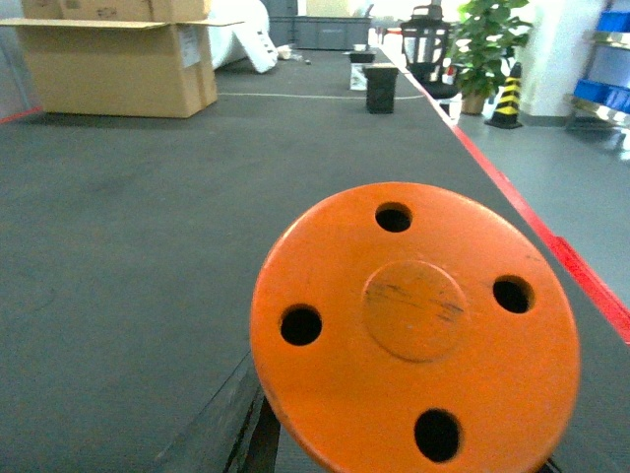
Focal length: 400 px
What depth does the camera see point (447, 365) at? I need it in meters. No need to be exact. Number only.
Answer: 0.07
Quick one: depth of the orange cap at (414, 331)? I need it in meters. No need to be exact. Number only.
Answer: 0.08
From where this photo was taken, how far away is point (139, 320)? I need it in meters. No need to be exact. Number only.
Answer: 0.43
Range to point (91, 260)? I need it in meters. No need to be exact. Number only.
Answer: 0.53
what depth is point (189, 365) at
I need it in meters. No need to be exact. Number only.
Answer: 0.38
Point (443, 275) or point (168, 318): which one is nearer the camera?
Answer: point (443, 275)
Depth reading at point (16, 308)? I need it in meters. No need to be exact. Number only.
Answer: 0.45
